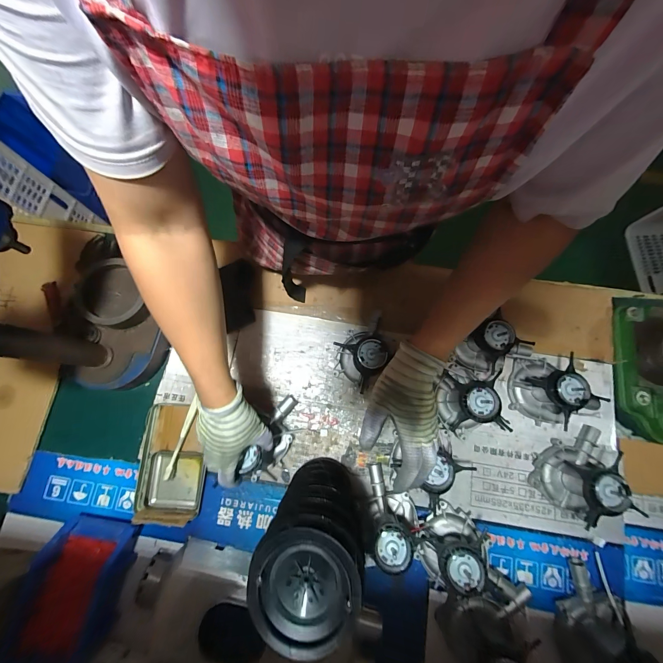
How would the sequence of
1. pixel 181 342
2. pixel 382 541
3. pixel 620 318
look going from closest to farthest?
pixel 181 342 → pixel 382 541 → pixel 620 318

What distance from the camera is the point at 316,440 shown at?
0.546 m

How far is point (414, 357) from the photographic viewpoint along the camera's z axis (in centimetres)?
34.3

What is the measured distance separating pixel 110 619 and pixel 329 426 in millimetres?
459

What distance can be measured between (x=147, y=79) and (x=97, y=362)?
0.510 metres

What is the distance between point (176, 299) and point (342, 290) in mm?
353

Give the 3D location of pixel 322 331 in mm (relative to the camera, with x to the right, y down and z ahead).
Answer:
(-18, 0, 588)

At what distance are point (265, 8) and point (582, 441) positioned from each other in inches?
28.42

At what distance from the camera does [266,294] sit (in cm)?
60.0

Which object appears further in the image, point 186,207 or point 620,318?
point 620,318

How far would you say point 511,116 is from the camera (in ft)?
0.528

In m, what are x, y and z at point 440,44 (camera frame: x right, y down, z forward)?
(0.051, -0.132, 0.133)

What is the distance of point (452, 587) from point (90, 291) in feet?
2.520

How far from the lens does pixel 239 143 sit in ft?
0.601

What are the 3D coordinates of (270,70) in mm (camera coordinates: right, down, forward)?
(-29, -124, 136)

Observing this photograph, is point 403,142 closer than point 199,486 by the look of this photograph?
Yes

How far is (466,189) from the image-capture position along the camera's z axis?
21.0cm

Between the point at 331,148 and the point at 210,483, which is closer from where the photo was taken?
the point at 331,148

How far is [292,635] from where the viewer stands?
0.815ft

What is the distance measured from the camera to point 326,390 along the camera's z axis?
566 millimetres

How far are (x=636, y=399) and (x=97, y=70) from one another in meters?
0.850

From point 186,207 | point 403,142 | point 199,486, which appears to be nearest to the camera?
point 403,142

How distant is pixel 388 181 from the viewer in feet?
0.631
